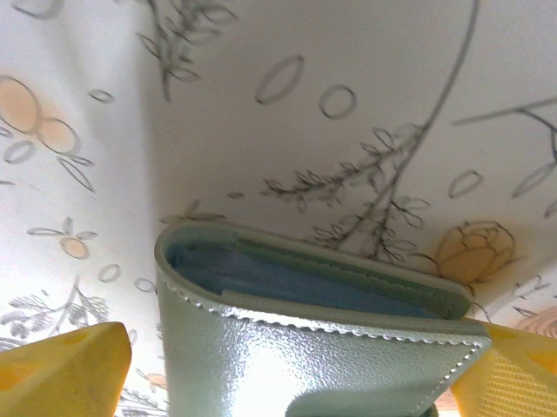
estimated depth of pixel (489, 175) - 6.6 centimeters
farther item, pixel (463, 155) vs pixel (209, 220) - pixel (209, 220)
measured depth of the blue card at pixel (287, 280) - 8.3 centimeters
distance from camera to pixel (208, 167) - 7.5 centimeters
pixel (298, 245) observed depth - 8.2 centimeters
viewer distance to pixel (352, 341) - 6.8 centimeters
pixel (175, 77) z distance from camera - 6.5 centimeters
